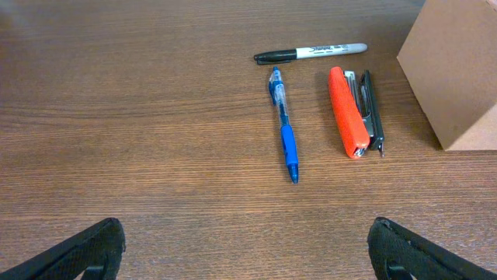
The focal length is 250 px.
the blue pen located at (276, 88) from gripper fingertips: 200 millimetres.
